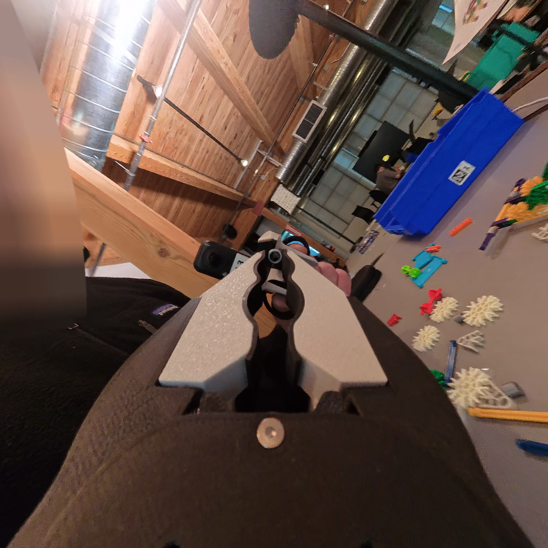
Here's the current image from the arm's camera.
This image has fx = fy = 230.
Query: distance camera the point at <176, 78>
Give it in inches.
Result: 95.3
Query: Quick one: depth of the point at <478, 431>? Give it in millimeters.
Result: 183
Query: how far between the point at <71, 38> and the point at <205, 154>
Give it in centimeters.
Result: 196.0
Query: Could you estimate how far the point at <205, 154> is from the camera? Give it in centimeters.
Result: 352.5
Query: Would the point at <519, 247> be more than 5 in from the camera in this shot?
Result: Yep
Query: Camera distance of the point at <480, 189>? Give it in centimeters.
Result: 44.1
